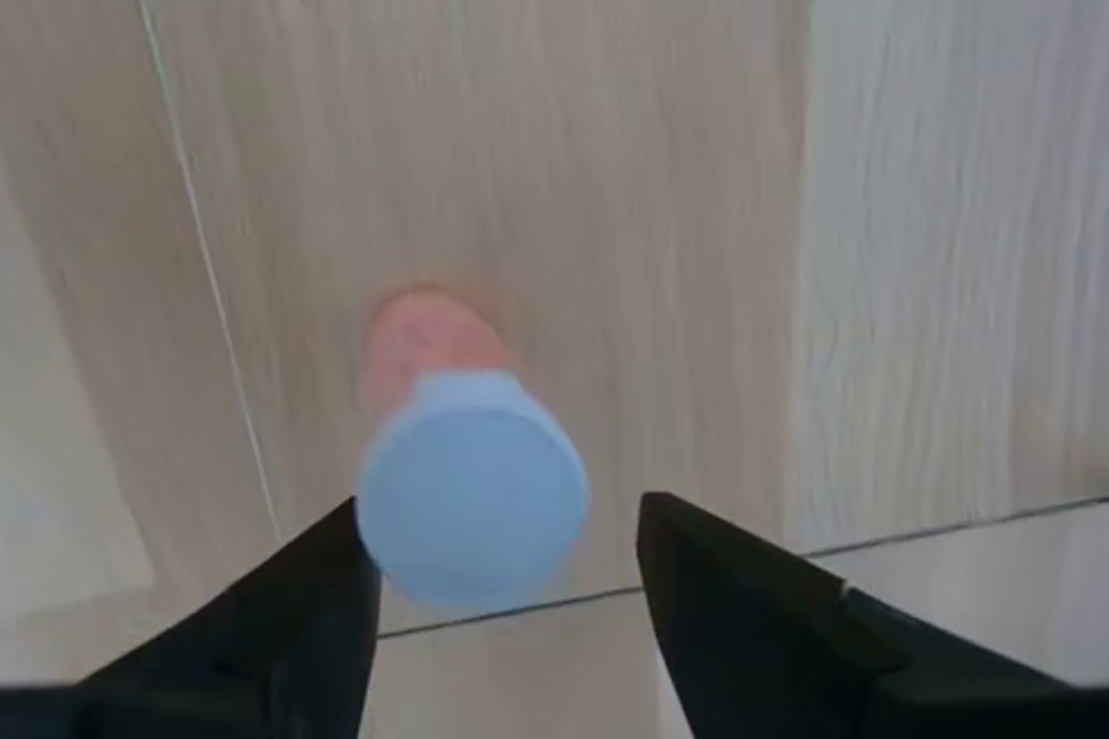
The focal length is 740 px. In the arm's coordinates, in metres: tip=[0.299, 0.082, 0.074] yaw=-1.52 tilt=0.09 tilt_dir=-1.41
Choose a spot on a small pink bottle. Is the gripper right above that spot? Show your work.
Small pink bottle: pixel (454, 460)
Going straight down, the gripper lands at: (483, 425)
Gap right in the picture: about -0.011 m
Gap up in the picture: about 0.021 m, ignoring height (the point only appears below the landing spot because of the viewpoint)
Picture right, in the arm's axes = (cos(yaw), sin(yaw)) = (cos(-1.52), sin(-1.52)) = (0.051, -0.999)
Picture up, in the arm's axes = (-sin(yaw), cos(yaw)) = (0.999, 0.051)
Move = gap right * picture right + gap up * picture up = -0.011 * (0.051, -0.999) + 0.021 * (0.999, 0.051) = (0.020, 0.012) m
New position = tip + move = (0.299, 0.082) + (0.020, 0.012) = (0.319, 0.094) m
Distance to move = sqrt(0.020^2 + 0.012^2) = 0.023 m
Lined up (within 0.02 m)? 0.023 >= 0.02, so no
